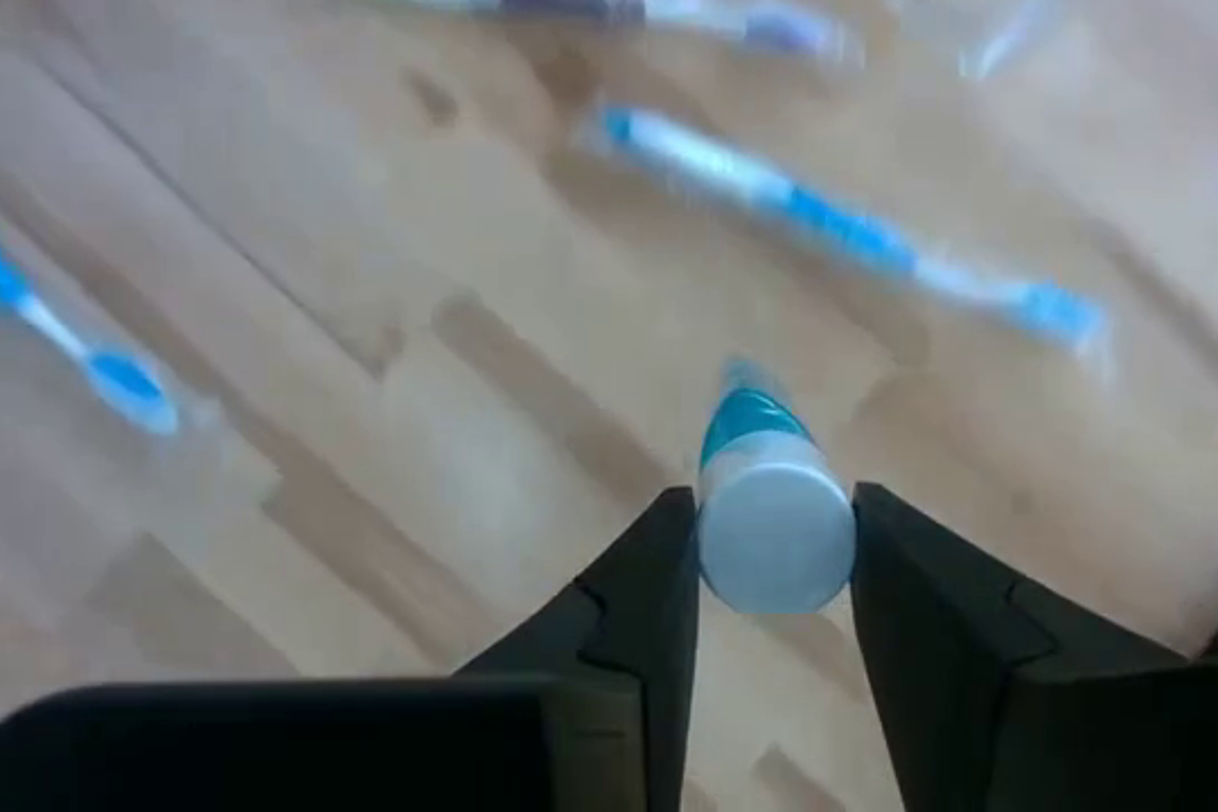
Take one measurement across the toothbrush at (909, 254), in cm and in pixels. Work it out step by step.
Real size: about 19.7 cm
Edges: (595, 120), (1101, 337)
Size in pixels = sqrt((1101 - 595)^2 + (337 - 120)^2) = 551 px
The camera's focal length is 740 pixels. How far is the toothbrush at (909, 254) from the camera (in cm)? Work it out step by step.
Depth = focal length * real size / size in pixels = 740 * 19.7 / 551 = 26.5 cm
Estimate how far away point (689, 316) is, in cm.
25.6
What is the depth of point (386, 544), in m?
0.245
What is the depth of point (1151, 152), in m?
0.270
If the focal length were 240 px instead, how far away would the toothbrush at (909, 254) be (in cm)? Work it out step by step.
Depth = focal length * real size / size in pixels = 240 * 19.7 / 551 = 8.6 cm
